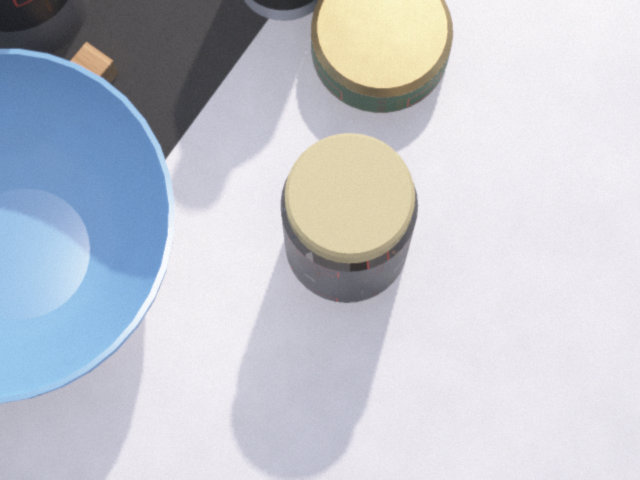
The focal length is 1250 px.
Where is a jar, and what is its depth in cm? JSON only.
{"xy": [348, 217], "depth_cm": 63.7}
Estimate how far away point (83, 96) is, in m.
0.710
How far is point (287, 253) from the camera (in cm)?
71.1
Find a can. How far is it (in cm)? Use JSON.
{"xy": [381, 50], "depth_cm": 73.6}
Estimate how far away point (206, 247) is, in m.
0.742
